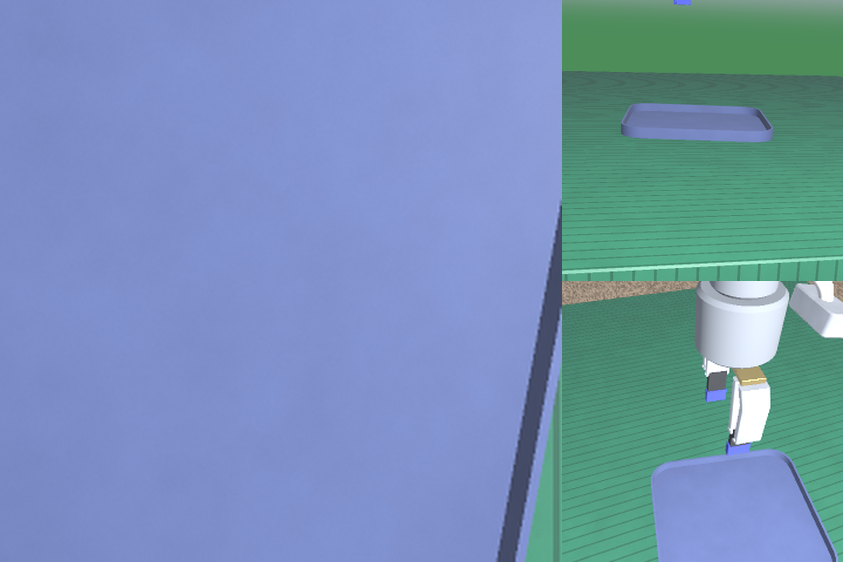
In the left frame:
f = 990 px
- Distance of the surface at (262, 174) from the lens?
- 0.348 m
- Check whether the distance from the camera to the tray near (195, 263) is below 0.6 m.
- Yep
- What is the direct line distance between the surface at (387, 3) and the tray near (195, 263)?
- 0.110 m
